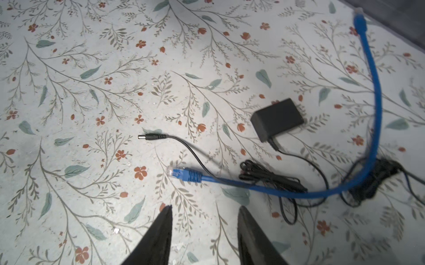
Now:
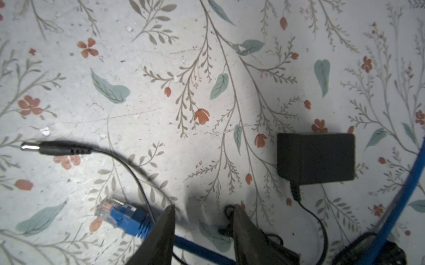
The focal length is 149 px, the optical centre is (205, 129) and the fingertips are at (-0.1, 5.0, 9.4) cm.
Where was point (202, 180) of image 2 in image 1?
[214, 162]
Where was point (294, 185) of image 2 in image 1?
[268, 139]
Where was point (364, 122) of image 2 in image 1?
[307, 89]
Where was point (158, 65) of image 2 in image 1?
[171, 112]
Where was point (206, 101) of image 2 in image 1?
[201, 119]
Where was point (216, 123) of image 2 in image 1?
[210, 128]
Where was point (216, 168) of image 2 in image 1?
[220, 152]
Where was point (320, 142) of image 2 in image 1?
[269, 110]
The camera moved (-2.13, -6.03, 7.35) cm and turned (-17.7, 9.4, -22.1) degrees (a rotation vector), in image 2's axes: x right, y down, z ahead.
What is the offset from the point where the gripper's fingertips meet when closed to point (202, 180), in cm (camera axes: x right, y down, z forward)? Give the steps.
In image 1: (214, 162)
Lens distortion: small
Without the rotation = (214, 162) rotated by (17.7, -9.4, 22.1) degrees = (186, 113)
Parallax in y = 113 - 180 = -67 px
Pixels from centre = 113 - 129 = -16 px
Depth = (focal length * move down - pixels from centre * move ahead) / parallax = (149 * (-6.03) - (-16) * 7.35) / (-67) = (-898.47 - (-117.6)) / (-67) = -780.87 / (-67) = 11.7 cm
Right of the camera: about -0.2 cm
Down from the camera: about 3.7 cm
From the fingertips = (right, down, depth) - fingertips = (-0.2, 3.7, 11.7) - (-0.1, 5.0, 9.4) = (-0.1, -1.3, 2.3) cm
Between the fingers? no
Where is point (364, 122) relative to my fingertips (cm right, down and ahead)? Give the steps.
In image 1: (307, 89)
Lens distortion: small
Without the rotation = (307, 89) rotated by (17.7, -9.4, 22.1) degrees = (298, 81)
Parallax in x = 298 - 364 = -66 px
Pixels from centre = 298 - 205 = 93 px
Depth = (focal length * move right - pixels from centre * move ahead) / parallax = (149 * (-2.13) - 93 * 7.35) / (-66) = (-317.37 - 683.55) / (-66) = -1000.92 / (-66) = 15.2 cm
Right of the camera = (x - centre x) * depth / focal length = (364 - 205) * 15.2 / 149 = 16.2 cm
Down from the camera = (y - centre y) * depth / focal length = (122 - 129) * 15.2 / 149 = -0.7 cm
From the fingertips = (right, down, depth) - fingertips = (16.2, -0.7, 15.2) - (-0.1, 5.0, 9.4) = (16.3, -5.7, 5.8) cm
Between the fingers? no
